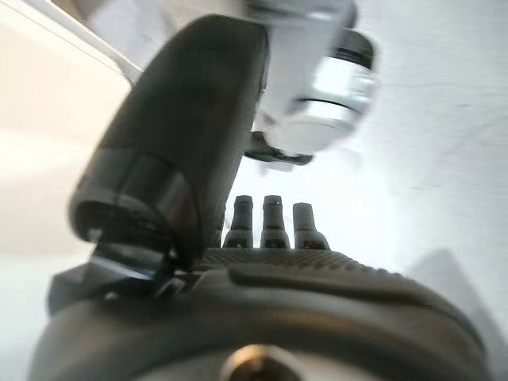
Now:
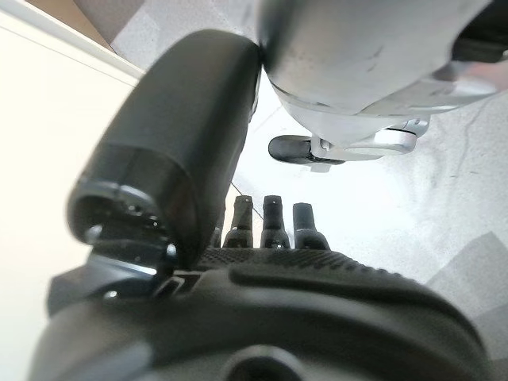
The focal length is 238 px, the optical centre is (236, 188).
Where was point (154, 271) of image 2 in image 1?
moved
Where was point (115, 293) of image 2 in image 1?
moved
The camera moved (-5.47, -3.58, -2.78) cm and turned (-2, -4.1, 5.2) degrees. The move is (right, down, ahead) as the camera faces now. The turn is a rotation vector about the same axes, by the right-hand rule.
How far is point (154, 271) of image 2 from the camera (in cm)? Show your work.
In image 1: it moved, so can't triangulate
Depth by eye ≈ 5.5 cm
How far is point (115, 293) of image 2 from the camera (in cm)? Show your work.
In image 1: it moved, so can't triangulate
Depth by eye ≈ 5.4 cm
